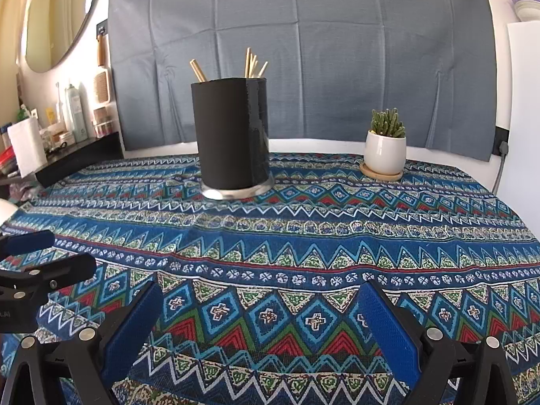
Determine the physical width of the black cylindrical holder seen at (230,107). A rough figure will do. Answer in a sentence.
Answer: It measures about 0.10 meters.
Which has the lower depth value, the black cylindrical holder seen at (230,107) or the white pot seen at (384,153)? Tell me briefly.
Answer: the black cylindrical holder
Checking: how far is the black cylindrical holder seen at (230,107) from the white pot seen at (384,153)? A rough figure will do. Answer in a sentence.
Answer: That's roughly 0.26 meters.
